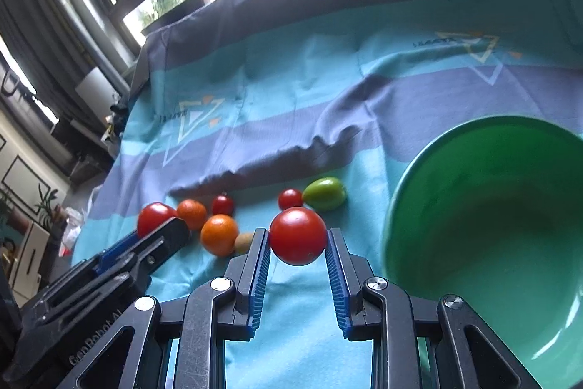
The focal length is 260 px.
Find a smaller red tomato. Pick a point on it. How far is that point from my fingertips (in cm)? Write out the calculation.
Where the fingertips would meet: pixel (300, 241), depth ≈ 12.9 cm
Smaller red tomato: pixel (298, 236), depth ≈ 11.0 cm
Ahead = object depth - fingertip depth = 11.0 - 12.9 = -1.9 cm
Right of the fingertips ≈ -0.1 cm
Down from the fingertips ≈ -0.8 cm
Distance = √(ahead² + right² + down²) = √((-1.9)² + (-0.1)² + (-0.8)²) = 2.1 cm
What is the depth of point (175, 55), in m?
0.578
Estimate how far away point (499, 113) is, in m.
0.243
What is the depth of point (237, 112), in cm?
46.9
